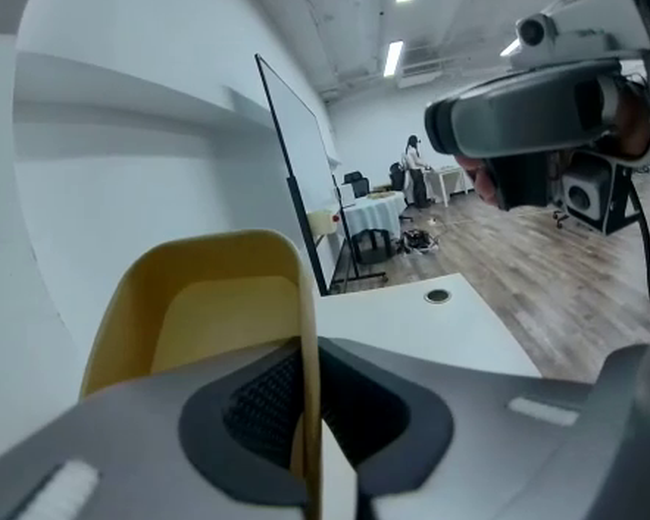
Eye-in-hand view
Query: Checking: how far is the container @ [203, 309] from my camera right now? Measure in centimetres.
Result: Approximately 14.2 cm
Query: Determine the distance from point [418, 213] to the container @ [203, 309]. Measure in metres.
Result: Approximately 3.441 m
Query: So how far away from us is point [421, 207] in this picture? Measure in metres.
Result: Approximately 3.347 m
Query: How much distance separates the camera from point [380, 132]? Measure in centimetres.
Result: Approximately 316.2 cm
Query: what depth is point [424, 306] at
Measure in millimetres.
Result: Approximately 494 mm
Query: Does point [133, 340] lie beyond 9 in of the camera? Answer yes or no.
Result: No
